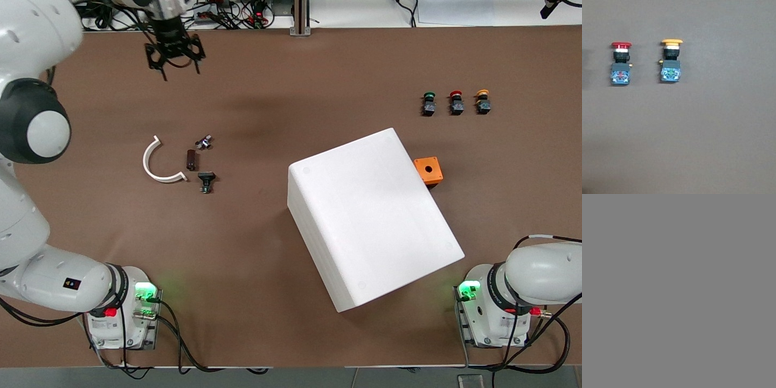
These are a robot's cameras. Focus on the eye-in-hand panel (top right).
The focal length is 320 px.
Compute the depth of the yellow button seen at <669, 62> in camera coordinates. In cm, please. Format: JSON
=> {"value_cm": 60.1}
